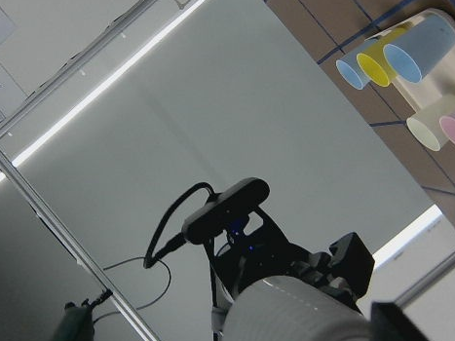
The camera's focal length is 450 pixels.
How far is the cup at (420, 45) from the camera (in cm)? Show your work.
Physical span: about 6.4 cm
Edges: (407, 31), (436, 63)
Span in pixels = sqrt((436 - 407)^2 + (63 - 31)^2) = 43 px
Distance = focal length * physical span / span in pixels = 450 * 6.4 / 43 = 67.0 cm
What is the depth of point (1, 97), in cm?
254.3
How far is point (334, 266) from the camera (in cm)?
30.6
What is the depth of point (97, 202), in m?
2.545
